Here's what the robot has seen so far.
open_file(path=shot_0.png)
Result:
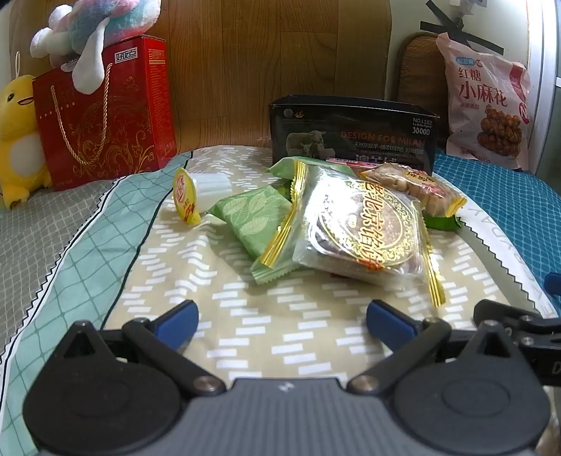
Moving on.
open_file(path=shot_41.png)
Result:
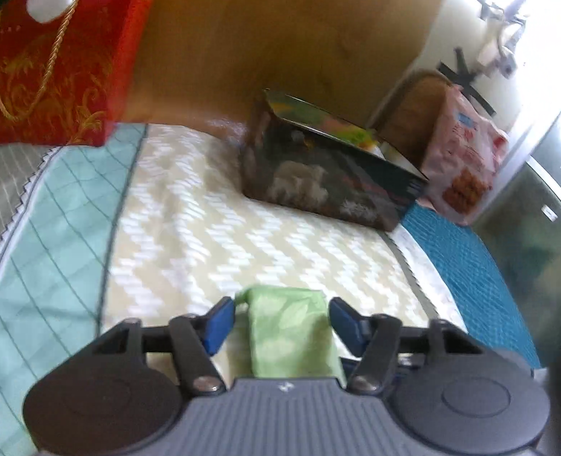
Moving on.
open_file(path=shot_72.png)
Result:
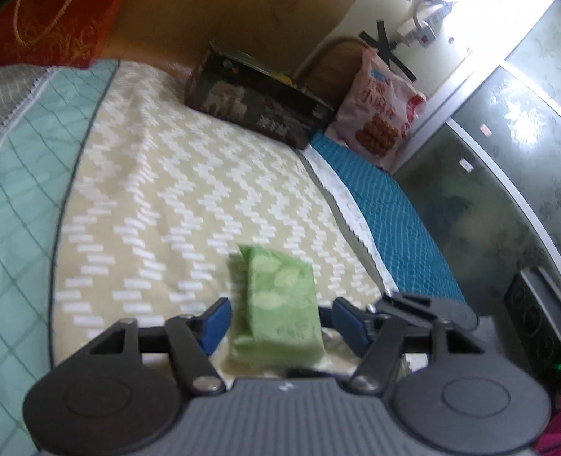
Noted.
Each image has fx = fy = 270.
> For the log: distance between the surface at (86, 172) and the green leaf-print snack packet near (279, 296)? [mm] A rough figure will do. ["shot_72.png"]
155
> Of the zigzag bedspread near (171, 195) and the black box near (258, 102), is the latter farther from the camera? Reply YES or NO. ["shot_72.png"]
YES
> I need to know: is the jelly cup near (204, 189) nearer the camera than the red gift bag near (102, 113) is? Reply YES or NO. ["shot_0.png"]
YES
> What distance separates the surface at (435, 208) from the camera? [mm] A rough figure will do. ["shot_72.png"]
626
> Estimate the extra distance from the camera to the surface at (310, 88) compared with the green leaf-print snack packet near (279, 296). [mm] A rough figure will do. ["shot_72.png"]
346
